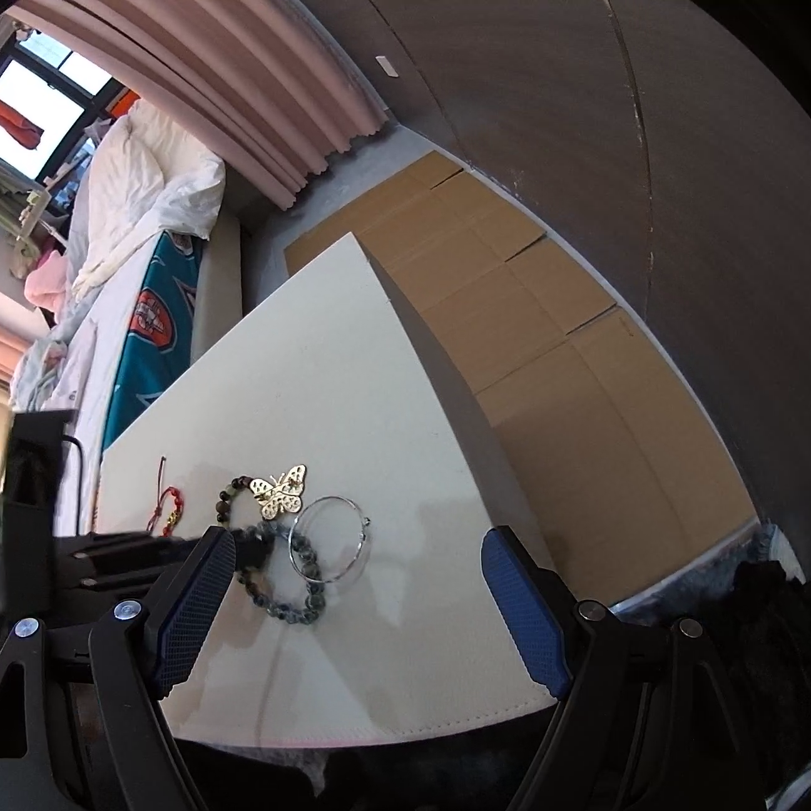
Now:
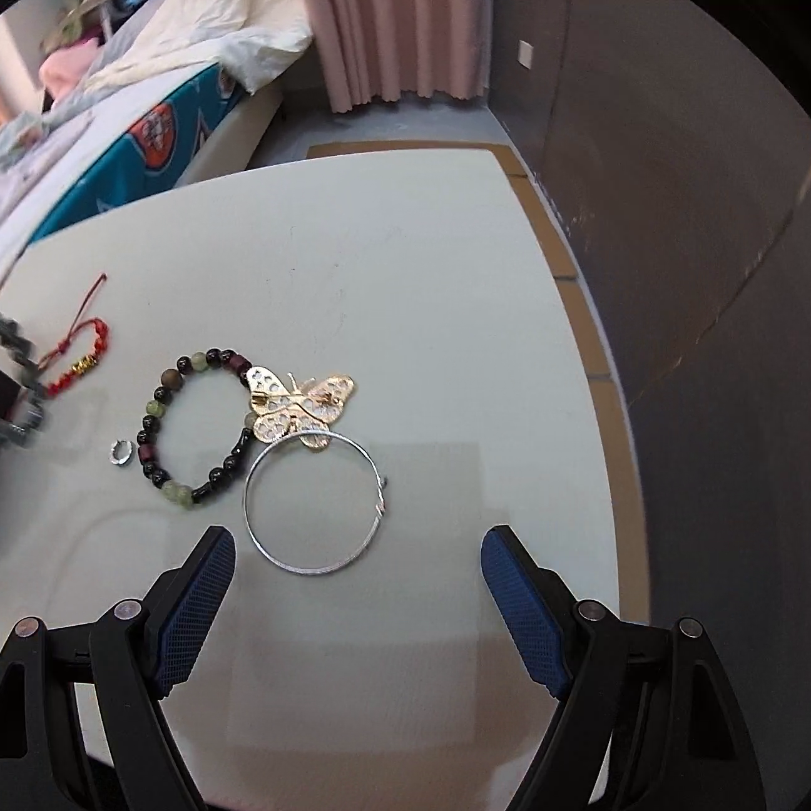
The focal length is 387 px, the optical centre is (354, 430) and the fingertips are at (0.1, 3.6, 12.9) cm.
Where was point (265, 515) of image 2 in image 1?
[297, 559]
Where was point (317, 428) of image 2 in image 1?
[293, 500]
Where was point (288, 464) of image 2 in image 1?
[286, 527]
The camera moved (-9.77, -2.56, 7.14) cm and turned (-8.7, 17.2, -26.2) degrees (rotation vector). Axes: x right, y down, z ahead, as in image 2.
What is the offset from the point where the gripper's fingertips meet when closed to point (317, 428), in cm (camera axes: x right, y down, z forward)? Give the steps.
In image 1: (293, 500)
Lens distortion: small
With the camera's turn undone = (293, 500) rotated by (8.7, -17.2, 26.2) degrees = (155, 381)
Shift in x = 155 - 317 = -162 px
Pixels from centre = 155 - 354 = -199 px
Depth = (focal length * move right - pixels from centre * move ahead) / shift = (387 * (-9.77) - (-199) * 7.14) / (-162) = (-3780.99 - (-1420.86)) / (-162) = -2360.13 / (-162) = 14.6 cm
Right of the camera = (x - centre x) * depth / focal length = (317 - 354) * 14.6 / 387 = -1.4 cm
Down from the camera = (y - centre y) * depth / focal length = (428 - 430) * 14.6 / 387 = -0.1 cm
Offset = (right, down, depth) - fingertips = (-1.4, -0.1, 14.6) - (0.1, 3.6, 12.9) = (-1.5, -3.7, 1.7) cm
Between the fingers? no
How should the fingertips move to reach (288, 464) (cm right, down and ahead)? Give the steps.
In image 1: (286, 527)
Lens distortion: small
With the camera's turn undone = (286, 527) rotated by (8.7, -17.2, 26.2) degrees = (135, 404)
Shift in x = 135 - 288 = -153 px
Pixels from centre = 135 - 354 = -219 px
Depth = (focal length * move right - pixels from centre * move ahead) / shift = (387 * (-9.77) - (-219) * 7.14) / (-153) = (-3780.99 - (-1563.66)) / (-153) = -2217.33 / (-153) = 14.5 cm
Right of the camera = (x - centre x) * depth / focal length = (288 - 354) * 14.5 / 387 = -2.5 cm
Down from the camera = (y - centre y) * depth / focal length = (464 - 430) * 14.5 / 387 = 1.3 cm
Offset = (right, down, depth) - fingertips = (-2.5, 1.3, 14.5) - (0.1, 3.6, 12.9) = (-2.6, -2.3, 1.6) cm
Between the fingers? no
